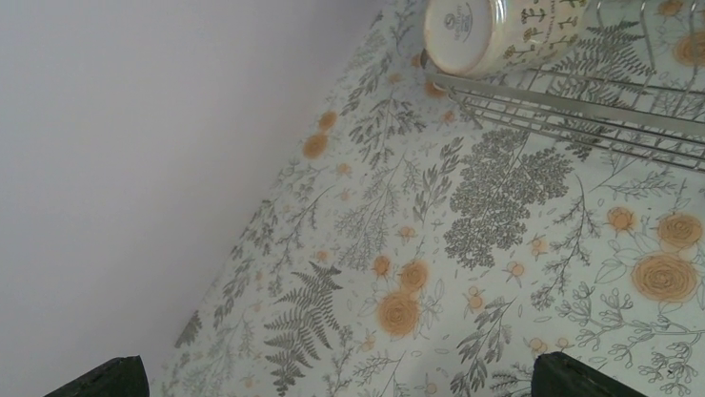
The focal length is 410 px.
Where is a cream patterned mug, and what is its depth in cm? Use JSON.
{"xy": [491, 37], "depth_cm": 31.0}
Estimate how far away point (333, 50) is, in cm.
57.3
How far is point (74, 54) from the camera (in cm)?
36.5
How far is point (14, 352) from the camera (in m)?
0.428
